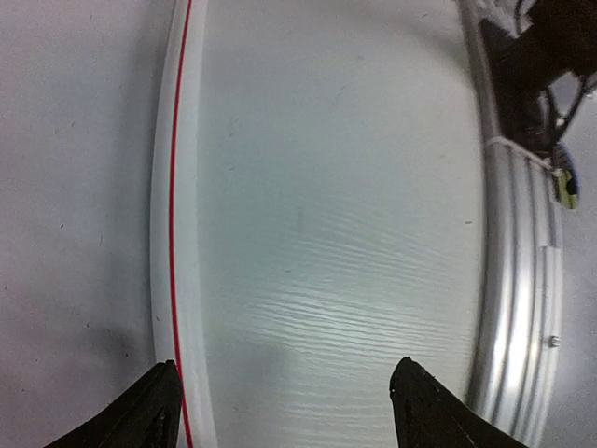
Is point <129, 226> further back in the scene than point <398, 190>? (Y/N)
N
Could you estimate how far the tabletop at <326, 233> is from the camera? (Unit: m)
About 0.189 metres
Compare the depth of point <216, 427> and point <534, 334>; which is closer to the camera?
Point <216, 427>
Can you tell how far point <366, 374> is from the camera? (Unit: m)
About 0.171 metres
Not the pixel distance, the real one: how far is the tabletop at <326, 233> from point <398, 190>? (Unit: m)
About 0.064 metres
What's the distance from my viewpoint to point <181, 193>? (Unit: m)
About 0.176 metres
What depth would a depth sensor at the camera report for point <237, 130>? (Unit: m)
About 0.196 metres
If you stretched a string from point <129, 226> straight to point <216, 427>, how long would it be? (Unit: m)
About 0.122 metres
